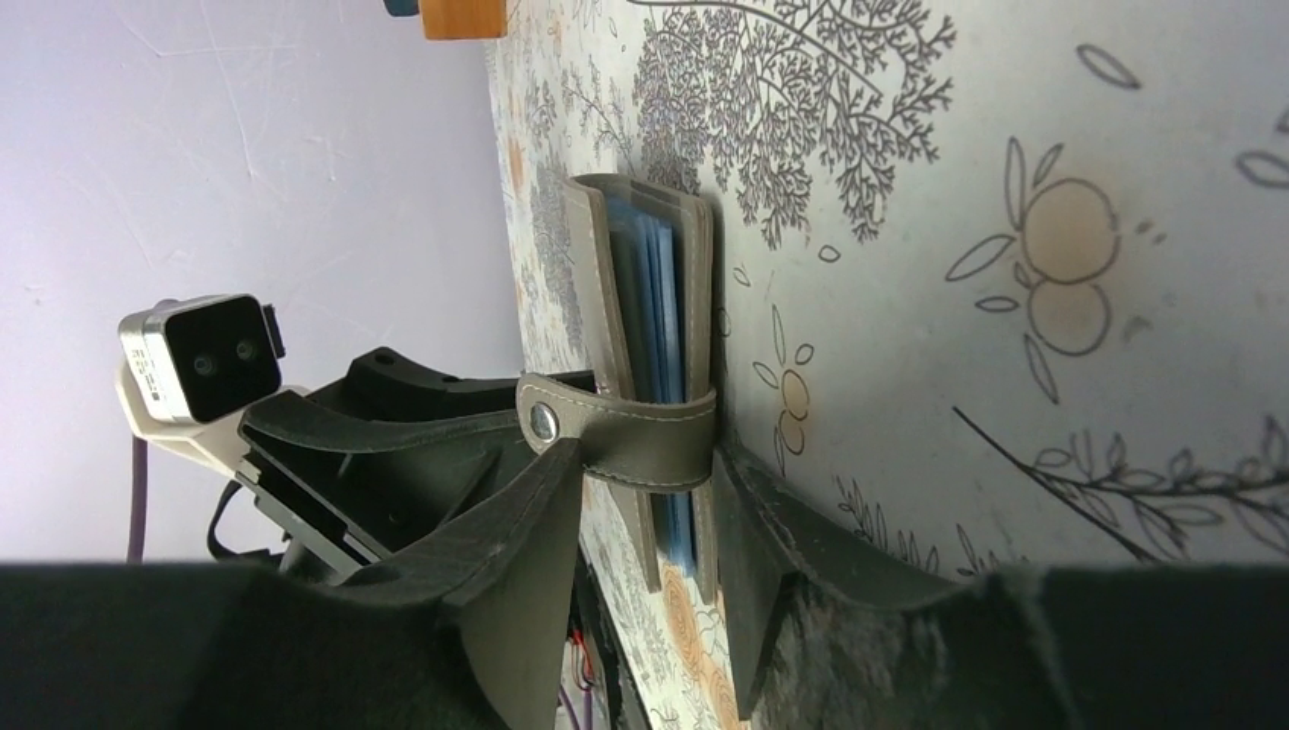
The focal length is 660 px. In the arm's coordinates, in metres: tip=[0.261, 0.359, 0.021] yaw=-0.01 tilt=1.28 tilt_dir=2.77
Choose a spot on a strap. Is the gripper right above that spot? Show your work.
Strap: at (646, 440)
Going straight down, the gripper lands at: (647, 453)
Offset right in the picture ≈ 0.005 m
Offset up in the picture ≈ 0.007 m
Picture right, in the arm's axes = (cos(yaw), sin(yaw)) = (cos(-0.01), sin(-0.01)) = (1.000, -0.010)
Picture up, in the arm's axes = (-sin(yaw), cos(yaw)) = (0.010, 1.000)
Move = offset right × picture right + offset up × picture up = 0.005 × (1.000, -0.010) + 0.007 × (0.010, 1.000) = (0.005, 0.007) m
Target = tip + move = (0.261, 0.359) + (0.005, 0.007) = (0.266, 0.366) m
Distance to move = √(0.005² + 0.007²) = 0.009 m
Lined up (within 0.02 m)? 0.009 < 0.02, so yes
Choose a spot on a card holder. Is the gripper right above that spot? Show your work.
Card holder: at (683, 209)
Going straight down, the gripper lands at: (647, 453)
Offset right in the picture ≈ -0.012 m, ignoring height (the point only appears right of the landing spot because of the viewpoint)
Offset up in the picture ≈ 0.052 m
Picture right, in the arm's axes = (cos(yaw), sin(yaw)) = (cos(-0.01), sin(-0.01)) = (1.000, -0.010)
Picture up, in the arm's axes = (-sin(yaw), cos(yaw)) = (0.010, 1.000)
Move = offset right × picture right + offset up × picture up = -0.012 × (1.000, -0.010) + 0.052 × (0.010, 1.000) = (-0.011, 0.052) m
Target = tip + move = (0.261, 0.359) + (-0.011, 0.052) = (0.250, 0.411) m
Distance to move = √((-0.011)² + 0.052²) = 0.053 m
Lined up (within 0.02 m)? 0.053 ≥ 0.02, so no
